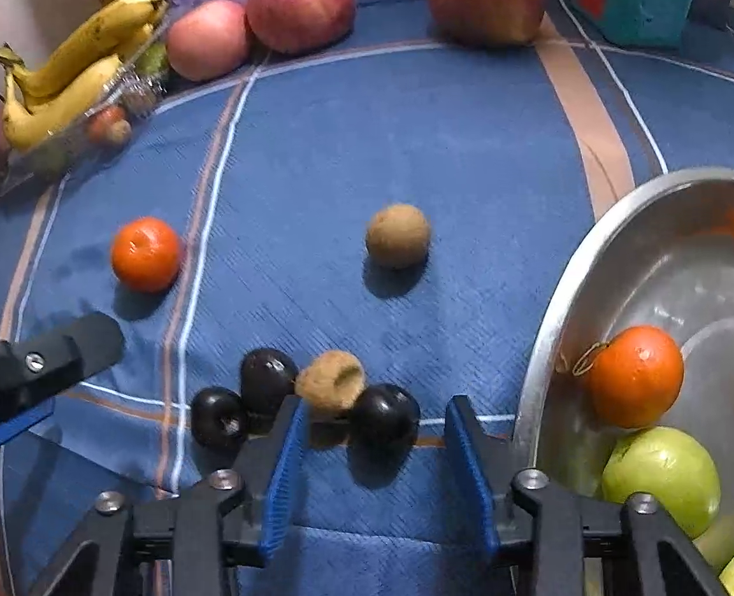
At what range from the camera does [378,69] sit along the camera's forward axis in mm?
211

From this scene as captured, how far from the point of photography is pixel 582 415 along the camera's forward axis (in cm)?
11.8

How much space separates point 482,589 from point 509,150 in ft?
0.608

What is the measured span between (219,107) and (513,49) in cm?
19.7

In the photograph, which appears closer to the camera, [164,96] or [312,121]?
[312,121]

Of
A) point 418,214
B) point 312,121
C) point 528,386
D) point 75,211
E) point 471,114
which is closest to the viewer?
point 528,386

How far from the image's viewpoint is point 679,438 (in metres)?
0.087

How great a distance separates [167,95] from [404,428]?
312 millimetres

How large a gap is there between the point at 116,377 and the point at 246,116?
0.573 ft

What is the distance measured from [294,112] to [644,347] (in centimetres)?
21.3

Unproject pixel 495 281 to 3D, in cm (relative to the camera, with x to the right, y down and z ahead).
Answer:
(5.0, -0.6, 14.7)

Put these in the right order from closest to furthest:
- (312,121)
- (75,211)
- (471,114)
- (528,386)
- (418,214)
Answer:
1. (528,386)
2. (418,214)
3. (471,114)
4. (312,121)
5. (75,211)

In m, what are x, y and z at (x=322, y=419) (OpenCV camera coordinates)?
(-0.016, 0.044, 0.134)

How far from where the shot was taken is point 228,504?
0.069 m

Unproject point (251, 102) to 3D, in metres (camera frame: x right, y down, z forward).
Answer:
(-0.075, -0.128, 0.225)

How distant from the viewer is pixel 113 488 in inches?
6.07

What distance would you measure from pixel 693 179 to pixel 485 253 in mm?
98

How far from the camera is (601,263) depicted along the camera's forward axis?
11.5cm

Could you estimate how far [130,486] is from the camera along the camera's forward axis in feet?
0.500

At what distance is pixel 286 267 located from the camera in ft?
0.573

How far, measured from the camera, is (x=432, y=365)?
0.143m

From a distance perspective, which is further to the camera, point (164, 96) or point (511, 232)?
point (164, 96)
